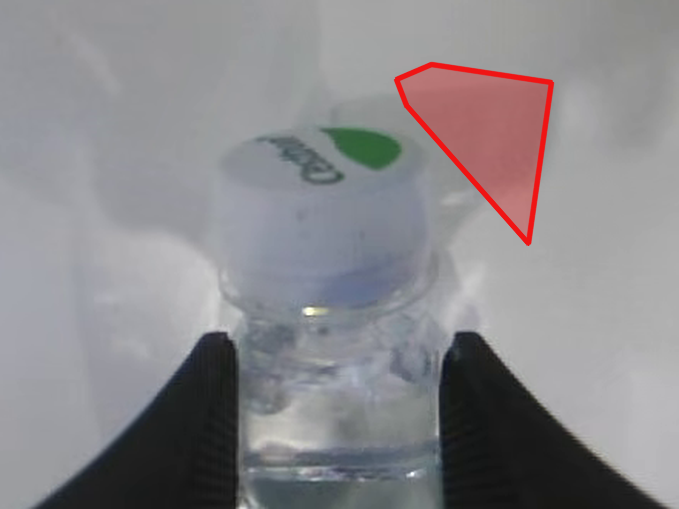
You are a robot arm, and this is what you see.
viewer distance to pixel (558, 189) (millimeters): 146
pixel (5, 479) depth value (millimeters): 160
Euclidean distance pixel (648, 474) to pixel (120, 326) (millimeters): 125
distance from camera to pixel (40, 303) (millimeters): 143
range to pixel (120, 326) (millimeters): 148
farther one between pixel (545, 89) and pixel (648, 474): pixel (648, 474)
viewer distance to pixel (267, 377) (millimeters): 136
